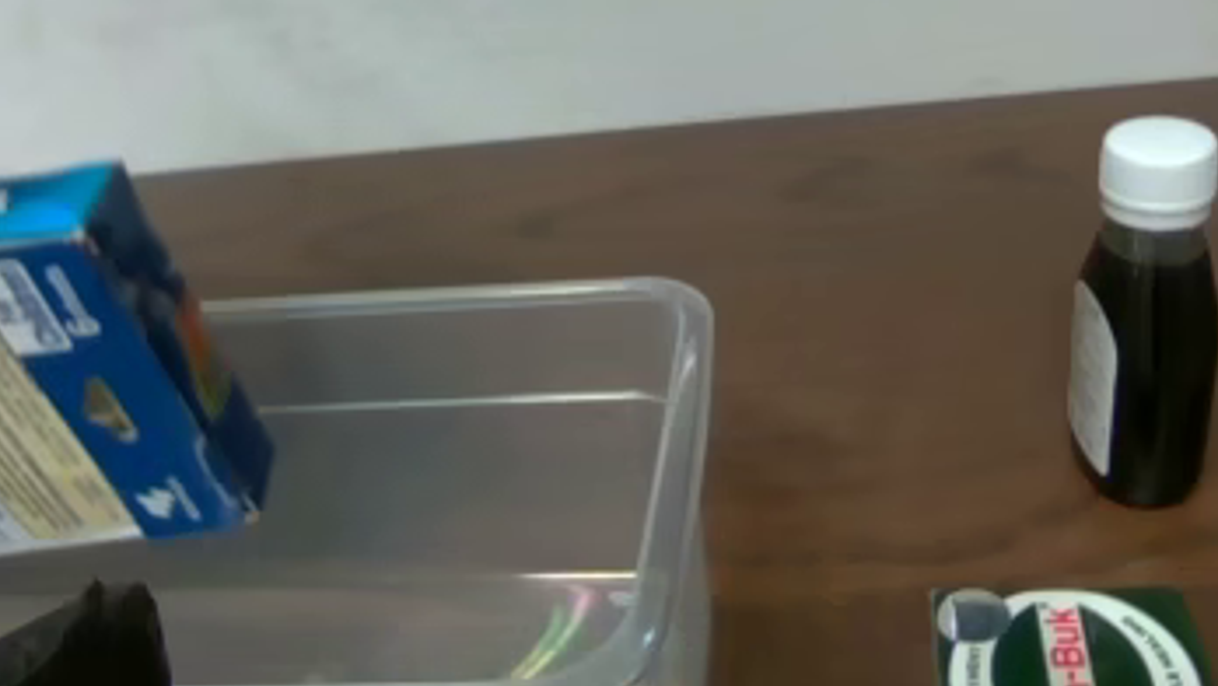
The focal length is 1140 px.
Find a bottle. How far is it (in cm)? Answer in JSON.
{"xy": [1142, 337], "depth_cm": 31.0}
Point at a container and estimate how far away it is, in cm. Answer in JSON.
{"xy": [442, 635], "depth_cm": 32.6}
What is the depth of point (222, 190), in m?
0.611
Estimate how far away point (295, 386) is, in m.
0.317
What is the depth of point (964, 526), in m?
0.342
